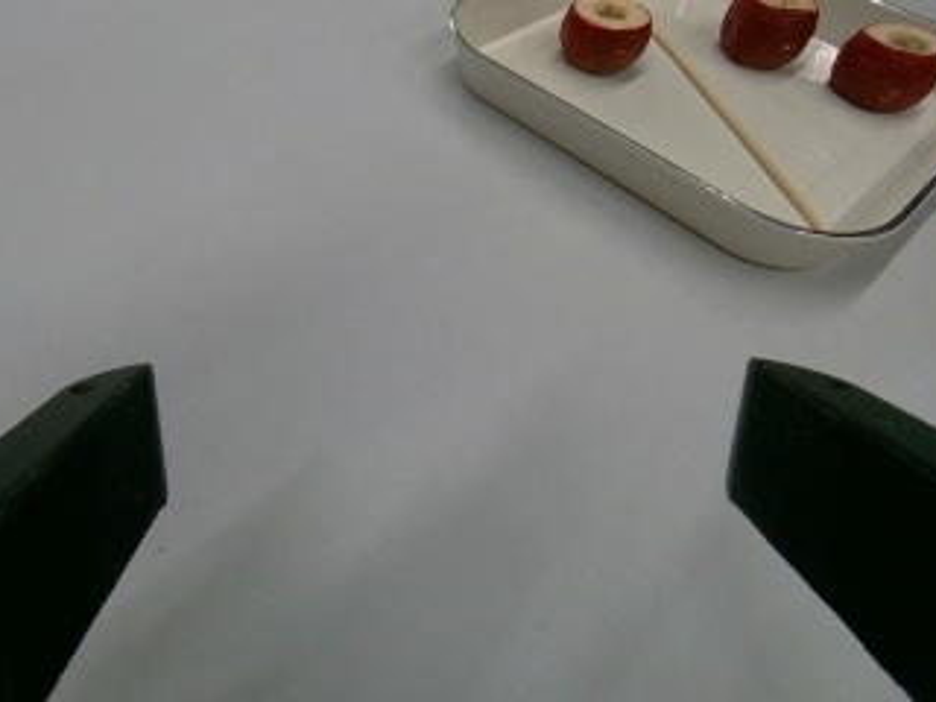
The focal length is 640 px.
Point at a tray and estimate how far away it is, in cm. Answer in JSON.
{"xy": [870, 165], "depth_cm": 20.2}
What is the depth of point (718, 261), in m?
0.17
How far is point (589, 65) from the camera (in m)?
0.22
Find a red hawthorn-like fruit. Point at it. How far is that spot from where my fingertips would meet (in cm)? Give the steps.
Where the fingertips would meet: pixel (434, 393), depth ≈ 11.4 cm
Red hawthorn-like fruit: pixel (601, 51), depth ≈ 21.2 cm
Forward = object depth - fingertip depth = 21.2 - 11.4 = 9.8 cm
Right of the fingertips ≈ 6.4 cm
Down from the fingertips ≈ -10.9 cm
Straight-line distance = √(forward² + right² + down²) = √(9.8² + 6.4² + (-10.9)²) = 16.0 cm
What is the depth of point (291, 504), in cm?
12.9
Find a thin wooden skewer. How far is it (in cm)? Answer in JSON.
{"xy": [735, 124], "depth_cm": 21.1}
